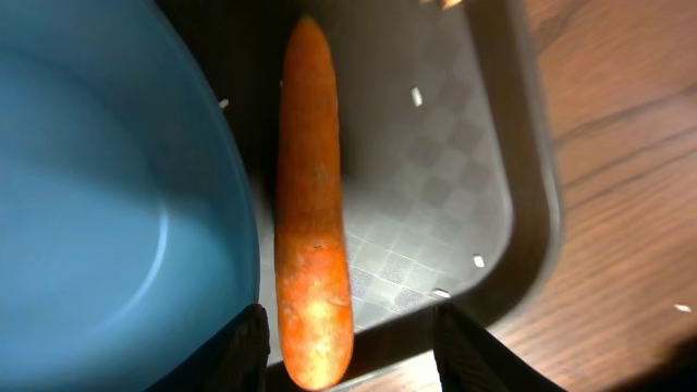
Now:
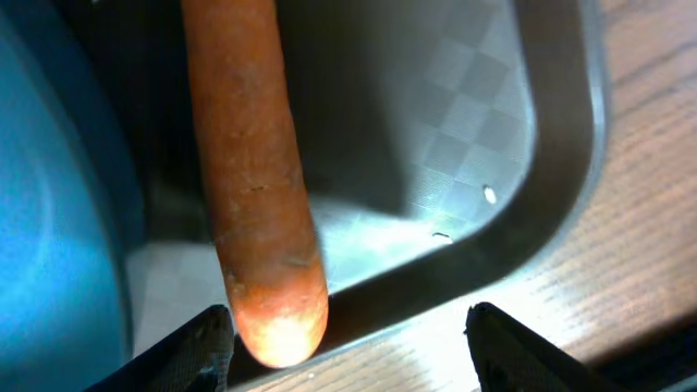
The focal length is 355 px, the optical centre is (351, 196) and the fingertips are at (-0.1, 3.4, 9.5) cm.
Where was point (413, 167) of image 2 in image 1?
[421, 237]
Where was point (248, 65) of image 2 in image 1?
[321, 165]
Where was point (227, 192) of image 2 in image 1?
[296, 247]
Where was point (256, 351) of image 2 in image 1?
[297, 372]
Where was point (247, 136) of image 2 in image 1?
[315, 210]
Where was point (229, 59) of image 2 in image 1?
[309, 160]
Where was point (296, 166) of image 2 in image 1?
[342, 233]
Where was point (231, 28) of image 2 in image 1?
[312, 142]
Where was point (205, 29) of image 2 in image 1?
[296, 141]
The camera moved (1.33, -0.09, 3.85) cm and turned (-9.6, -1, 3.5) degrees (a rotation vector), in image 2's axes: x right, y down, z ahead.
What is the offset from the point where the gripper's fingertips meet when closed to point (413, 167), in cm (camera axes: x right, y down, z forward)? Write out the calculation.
Same point in image 1: (421, 237)
Lens distortion: small
With the camera's turn undone = (421, 237) rotated by (9.6, 1, -3.5) degrees = (428, 173)
Disparity in x = 428 - 413 = 15 px
Pixels from centre = 428 - 351 = 77 px
Depth = (focal length * move right - pixels from centre * move ahead) / disparity = (355 * 1.33 - 77 * 3.85) / 15 = (472.15 - 296.45) / 15 = 175.7 / 15 = 11.7 cm
Right of the camera = (x - centre x) * depth / focal length = (413 - 351) * 11.7 / 355 = 2.0 cm
Down from the camera = (y - centre y) * depth / focal length = (167 - 196) * 11.7 / 355 = -1.0 cm
Offset = (right, down, depth) - fingertips = (2.0, -1.0, 11.7) - (-0.1, 3.4, 9.5) = (2.1, -4.4, 2.2) cm
If I closed now, would that point be between the fingertips? no
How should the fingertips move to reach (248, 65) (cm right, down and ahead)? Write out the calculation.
Same point in image 1: (321, 165)
Lens distortion: small
With the camera's turn undone = (321, 165) rotated by (9.6, 1, -3.5) degrees = (323, 105)
Disparity in x = 323 - 248 = 75 px
Pixels from centre = 323 - 351 = -28 px
Depth = (focal length * move right - pixels from centre * move ahead) / disparity = (355 * 1.33 - (-28) * 3.85) / 75 = (472.15 - (-107.8)) / 75 = 579.95 / 75 = 7.7 cm
Right of the camera = (x - centre x) * depth / focal length = (248 - 351) * 7.7 / 355 = -2.2 cm
Down from the camera = (y - centre y) * depth / focal length = (65 - 196) * 7.7 / 355 = -2.8 cm
Offset = (right, down, depth) - fingertips = (-2.2, -2.8, 7.7) - (-0.1, 3.4, 9.5) = (-2.1, -6.2, -1.8) cm
If I closed now, would that point be between the fingertips? no
